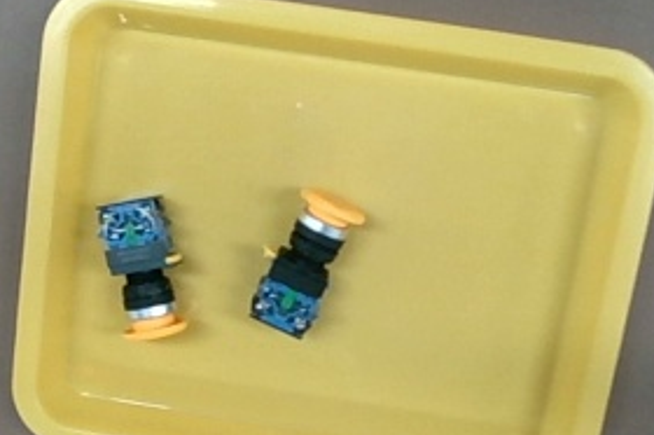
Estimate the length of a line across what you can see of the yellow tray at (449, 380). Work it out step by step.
Physical size ≈ 33.0 cm
Edges: (29, 205), (630, 294)
Size in the image = √((630 - 29)² + (294 - 205)²) = 608 px
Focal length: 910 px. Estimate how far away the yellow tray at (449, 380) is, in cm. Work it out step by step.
Distance = focal length · physical size / size in the image = 910 · 33.0 / 608 = 49.4 cm
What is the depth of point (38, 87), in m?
0.484
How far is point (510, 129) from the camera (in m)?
0.500
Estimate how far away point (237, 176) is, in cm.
51.5
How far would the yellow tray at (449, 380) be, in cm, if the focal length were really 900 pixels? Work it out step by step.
Distance = focal length · physical size / size in the image = 900 · 33.0 / 608 = 48.8 cm
